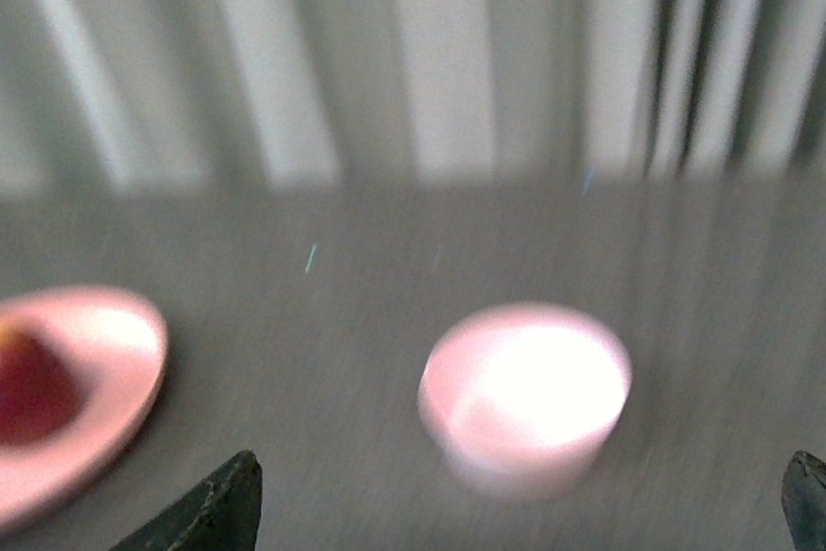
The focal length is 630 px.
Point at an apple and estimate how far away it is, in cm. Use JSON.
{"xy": [21, 391], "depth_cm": 38.1}
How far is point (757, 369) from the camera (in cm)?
42.2
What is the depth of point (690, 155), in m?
0.668
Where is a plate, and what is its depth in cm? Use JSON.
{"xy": [106, 331], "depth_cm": 46.7}
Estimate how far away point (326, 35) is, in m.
0.631
